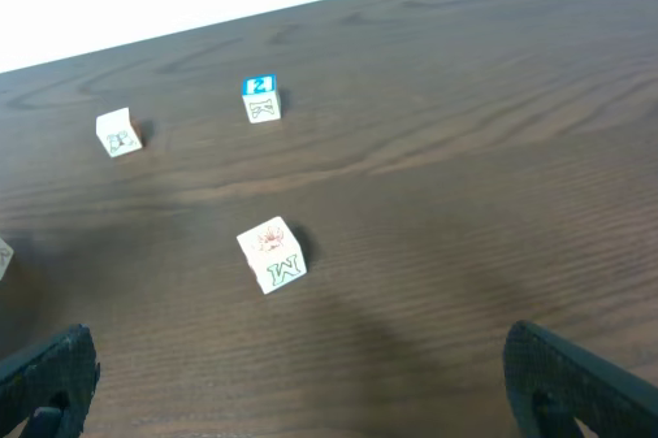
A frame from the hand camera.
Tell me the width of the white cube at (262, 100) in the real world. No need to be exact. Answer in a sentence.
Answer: The width of the white cube at (262, 100) is 3 cm.
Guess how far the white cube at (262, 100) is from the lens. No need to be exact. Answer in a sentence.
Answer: Along the camera's viewing axis, the white cube at (262, 100) is 37 cm out.
